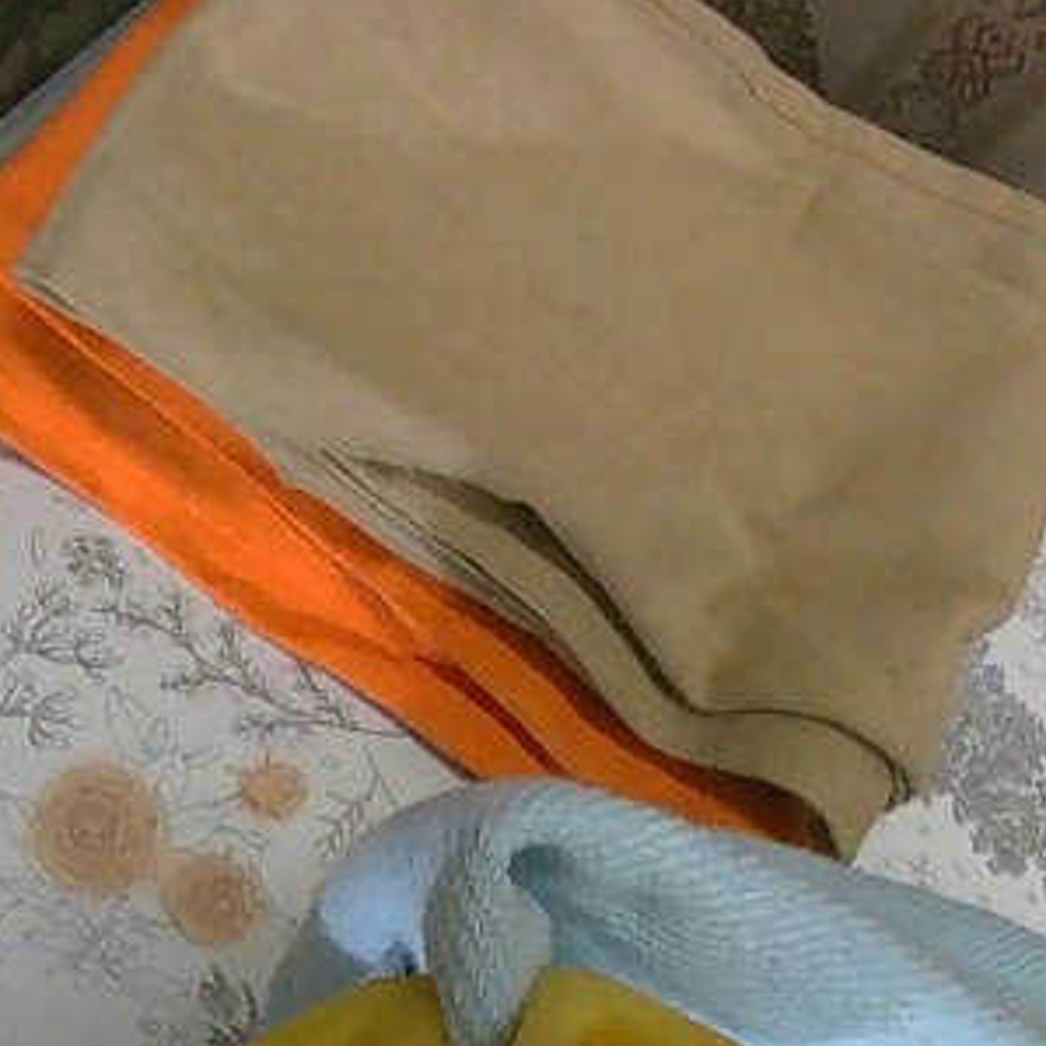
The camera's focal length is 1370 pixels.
I'm about to grab the tan garment at x=711, y=376. How wide is it? A rough figure will do. ~12 in
what is distance of the orange garment at x=29, y=372 to the camera
A rough figure will do. ~17 in
